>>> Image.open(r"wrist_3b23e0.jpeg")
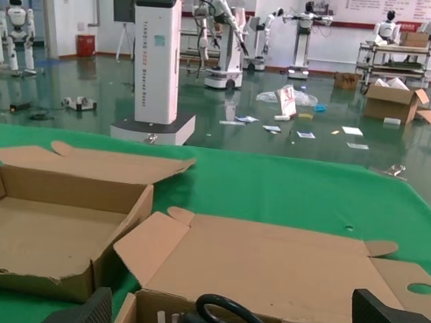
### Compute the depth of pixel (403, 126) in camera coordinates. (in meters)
about 4.25m

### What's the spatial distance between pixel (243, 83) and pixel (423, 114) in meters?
about 2.82m

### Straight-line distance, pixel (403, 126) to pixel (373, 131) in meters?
about 0.59m

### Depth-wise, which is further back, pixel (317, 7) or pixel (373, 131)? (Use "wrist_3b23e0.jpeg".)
pixel (317, 7)

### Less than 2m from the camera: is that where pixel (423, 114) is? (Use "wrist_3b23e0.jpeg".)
no

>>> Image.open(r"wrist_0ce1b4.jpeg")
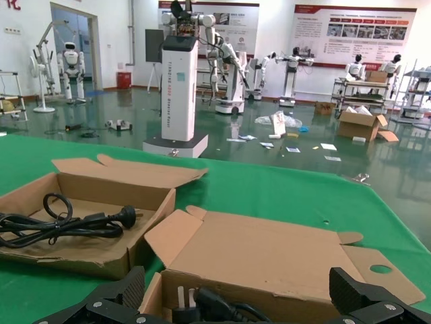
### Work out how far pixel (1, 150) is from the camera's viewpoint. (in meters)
about 0.76m

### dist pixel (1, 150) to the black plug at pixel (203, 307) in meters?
about 0.81m

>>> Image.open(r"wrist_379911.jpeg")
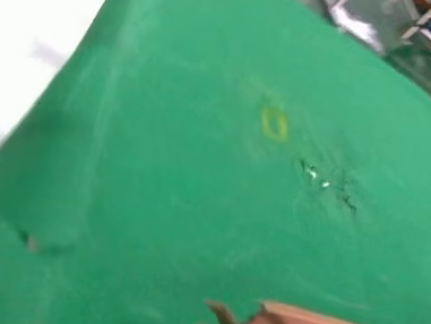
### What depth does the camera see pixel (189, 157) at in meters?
about 0.35m

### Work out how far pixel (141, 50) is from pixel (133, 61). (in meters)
about 0.02m

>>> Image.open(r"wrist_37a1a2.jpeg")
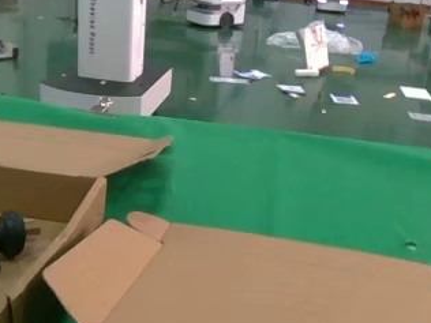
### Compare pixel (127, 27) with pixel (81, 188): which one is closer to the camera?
pixel (81, 188)

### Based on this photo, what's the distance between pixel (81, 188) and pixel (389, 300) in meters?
about 0.28m

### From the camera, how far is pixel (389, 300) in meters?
about 0.41m

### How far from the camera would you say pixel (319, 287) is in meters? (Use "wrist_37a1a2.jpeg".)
about 0.41m

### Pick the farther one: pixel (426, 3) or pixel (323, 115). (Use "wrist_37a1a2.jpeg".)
pixel (426, 3)

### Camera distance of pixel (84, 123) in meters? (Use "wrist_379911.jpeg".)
about 0.27m

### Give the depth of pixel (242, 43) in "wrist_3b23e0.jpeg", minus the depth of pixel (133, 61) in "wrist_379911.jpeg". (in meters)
5.00m

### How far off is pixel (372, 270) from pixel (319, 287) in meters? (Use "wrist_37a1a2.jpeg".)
about 0.07m

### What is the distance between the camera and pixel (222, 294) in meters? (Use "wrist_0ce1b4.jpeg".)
about 0.28m

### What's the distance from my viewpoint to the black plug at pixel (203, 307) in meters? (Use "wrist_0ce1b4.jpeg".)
about 0.26m

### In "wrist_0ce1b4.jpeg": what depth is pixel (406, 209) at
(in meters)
about 2.23m

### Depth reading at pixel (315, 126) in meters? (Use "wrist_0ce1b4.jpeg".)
about 5.08m

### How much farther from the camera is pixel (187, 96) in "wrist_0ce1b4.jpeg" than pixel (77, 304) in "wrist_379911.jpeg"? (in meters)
2.31m

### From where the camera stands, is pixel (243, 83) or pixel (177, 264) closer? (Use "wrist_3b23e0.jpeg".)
pixel (177, 264)

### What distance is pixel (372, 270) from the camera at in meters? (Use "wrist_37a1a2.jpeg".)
about 0.45m

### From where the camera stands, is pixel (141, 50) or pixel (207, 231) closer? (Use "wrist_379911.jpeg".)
pixel (207, 231)

